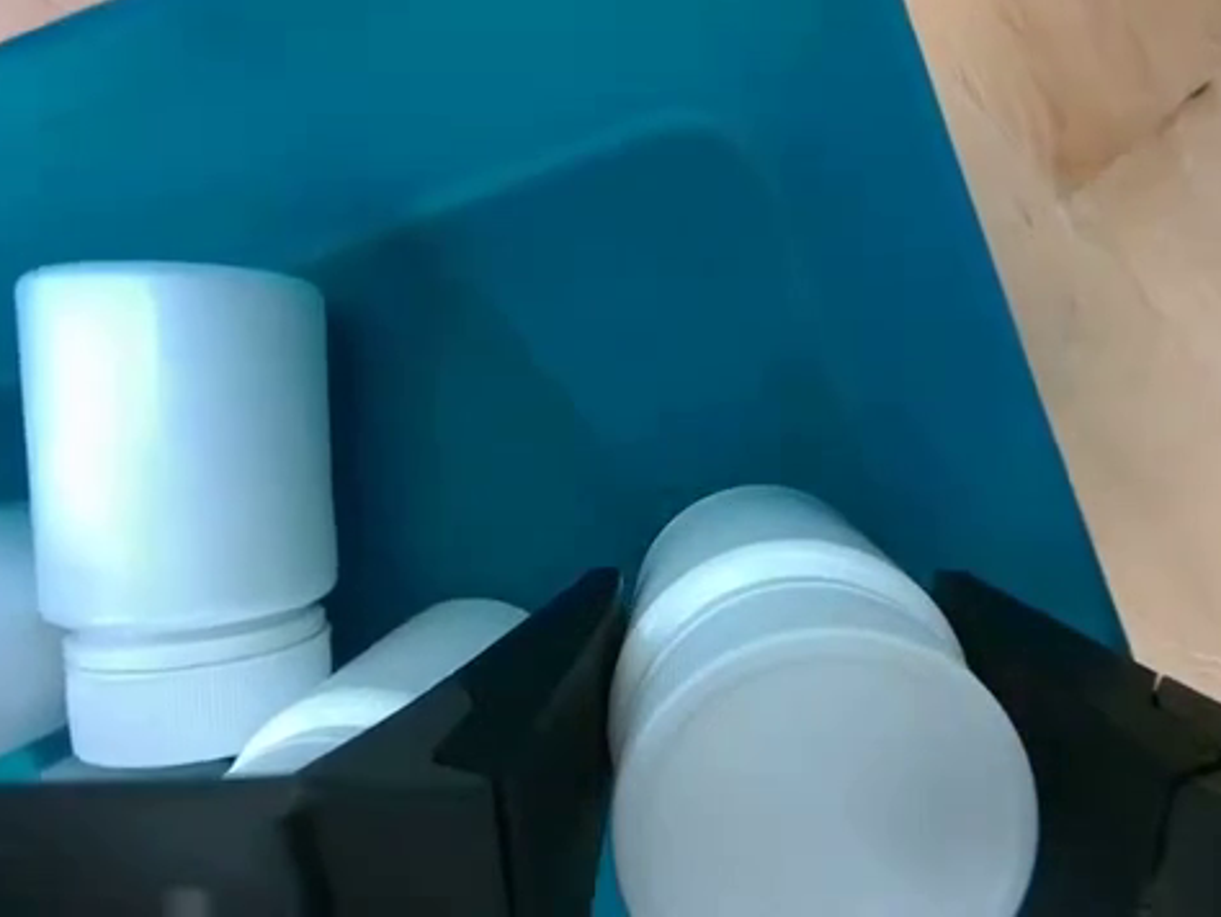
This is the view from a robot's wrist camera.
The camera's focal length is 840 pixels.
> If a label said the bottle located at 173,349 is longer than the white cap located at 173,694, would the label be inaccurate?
no
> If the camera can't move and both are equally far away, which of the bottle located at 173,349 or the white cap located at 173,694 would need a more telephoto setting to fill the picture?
the white cap
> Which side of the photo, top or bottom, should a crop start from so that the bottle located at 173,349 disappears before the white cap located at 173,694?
top
